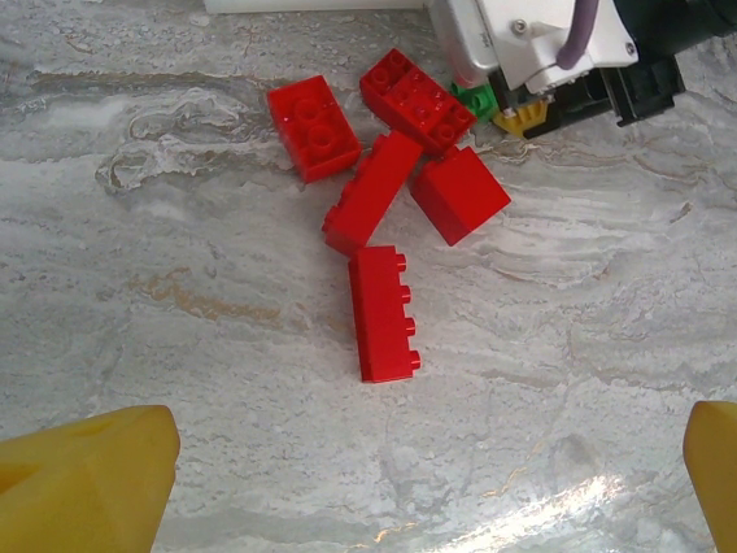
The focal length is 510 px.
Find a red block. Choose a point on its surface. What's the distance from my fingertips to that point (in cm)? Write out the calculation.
Where the fingertips would meet: at (428, 433), depth: about 9.3 cm
Red block: at (321, 143), depth: about 26.6 cm
Forward = object depth - fingertip depth = 26.6 - 9.3 = 17.3 cm
Right of the fingertips: about -5.4 cm
Down from the fingertips: about -8.7 cm
Straight-line distance = sqrt(forward^2 + right^2 + down^2) = sqrt(17.3^2 + (-5.4)^2 + (-8.7)^2) = 20.1 cm
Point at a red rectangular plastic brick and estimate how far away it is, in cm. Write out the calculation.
Position in the image: (353, 218)
Edge pixels: (335, 247), (406, 135)
Apparent size = sqrt((406 - 335)^2 + (247 - 135)^2) = 133 px
True size: about 6.8 cm
Depth = focal length * true size / apparent size = 510 * 6.8 / 133 = 26.1 cm
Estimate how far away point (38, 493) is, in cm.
6.2
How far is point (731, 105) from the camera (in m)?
0.382
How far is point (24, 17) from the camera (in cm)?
26.0
